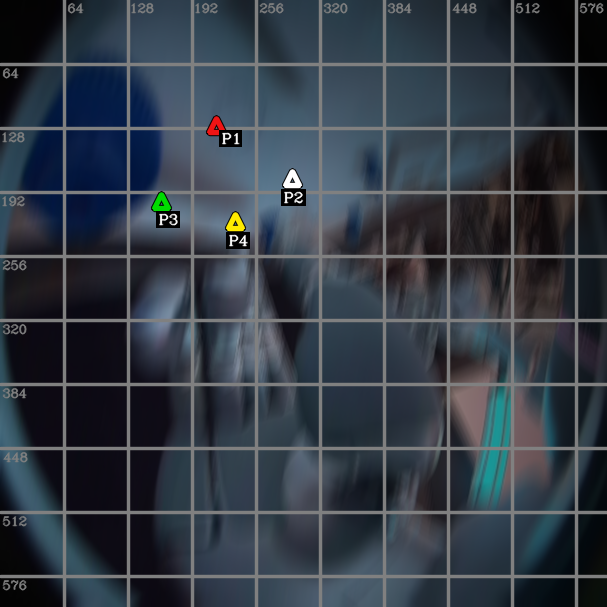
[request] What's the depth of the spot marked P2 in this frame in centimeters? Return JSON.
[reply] {"answer_cm": 11}
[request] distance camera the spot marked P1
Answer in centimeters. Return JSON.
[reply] {"answer_cm": 5}
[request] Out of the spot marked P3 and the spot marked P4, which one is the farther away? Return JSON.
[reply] {"answer": "spot marked P4"}
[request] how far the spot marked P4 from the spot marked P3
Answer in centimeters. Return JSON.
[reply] {"answer_cm": 7}
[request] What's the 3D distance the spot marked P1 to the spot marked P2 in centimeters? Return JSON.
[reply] {"answer_cm": 7}
